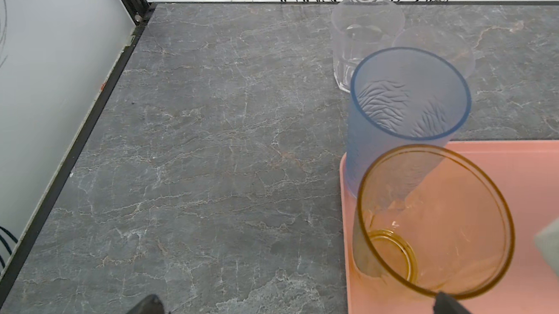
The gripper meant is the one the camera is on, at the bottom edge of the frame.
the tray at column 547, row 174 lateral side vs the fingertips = Right
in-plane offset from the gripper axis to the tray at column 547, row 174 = 27.9 centimetres right / 8.3 centimetres down
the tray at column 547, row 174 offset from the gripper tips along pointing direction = 20.5 centimetres
